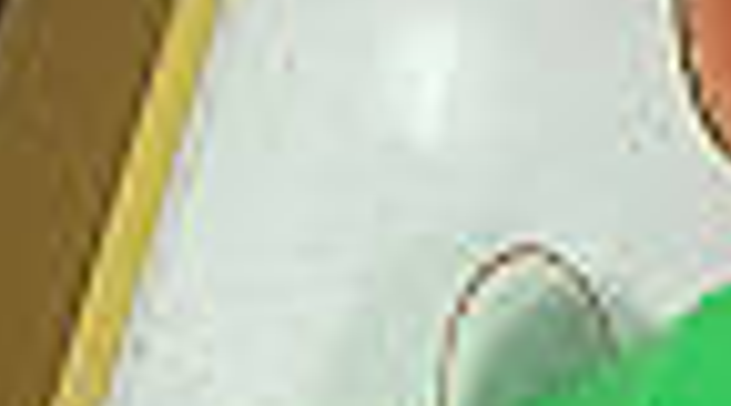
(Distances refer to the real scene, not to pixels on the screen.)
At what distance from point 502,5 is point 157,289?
0.647ft

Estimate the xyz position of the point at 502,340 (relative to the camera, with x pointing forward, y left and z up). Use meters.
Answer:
(0.345, -0.051, -0.052)

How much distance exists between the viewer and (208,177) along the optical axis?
26.1 cm

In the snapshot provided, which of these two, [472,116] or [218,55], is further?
[472,116]

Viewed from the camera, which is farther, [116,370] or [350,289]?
[350,289]

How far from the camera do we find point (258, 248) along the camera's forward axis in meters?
0.271

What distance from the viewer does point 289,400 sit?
270 mm

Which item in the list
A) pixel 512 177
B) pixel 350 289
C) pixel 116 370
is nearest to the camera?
pixel 116 370

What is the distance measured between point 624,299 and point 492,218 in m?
0.095

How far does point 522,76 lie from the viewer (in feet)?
1.238

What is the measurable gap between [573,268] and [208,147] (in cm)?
18.1

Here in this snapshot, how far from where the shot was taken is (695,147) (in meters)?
0.477

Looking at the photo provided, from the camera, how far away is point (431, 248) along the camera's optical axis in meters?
0.323

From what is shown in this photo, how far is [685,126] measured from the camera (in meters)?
0.470

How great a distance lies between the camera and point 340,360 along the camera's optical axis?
0.286 m

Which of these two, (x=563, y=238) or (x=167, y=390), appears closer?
(x=167, y=390)

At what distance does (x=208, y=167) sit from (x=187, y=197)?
0.039 feet

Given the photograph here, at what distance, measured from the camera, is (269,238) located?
0.274 m

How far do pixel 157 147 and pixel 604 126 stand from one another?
0.796ft

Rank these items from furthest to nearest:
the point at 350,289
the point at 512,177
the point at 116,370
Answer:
the point at 512,177, the point at 350,289, the point at 116,370

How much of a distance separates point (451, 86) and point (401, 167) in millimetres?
44

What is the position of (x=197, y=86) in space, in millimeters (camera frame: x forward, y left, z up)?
(241, 43, 30)

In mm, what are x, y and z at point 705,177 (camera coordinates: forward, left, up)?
(479, -173, 12)
